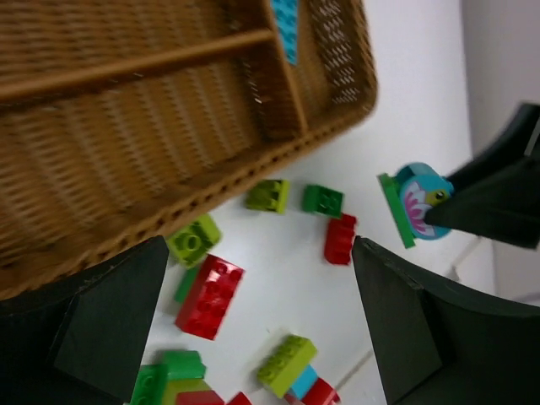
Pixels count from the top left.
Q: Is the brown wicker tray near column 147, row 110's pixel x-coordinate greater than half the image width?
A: no
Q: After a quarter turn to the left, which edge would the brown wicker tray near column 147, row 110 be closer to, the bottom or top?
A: bottom
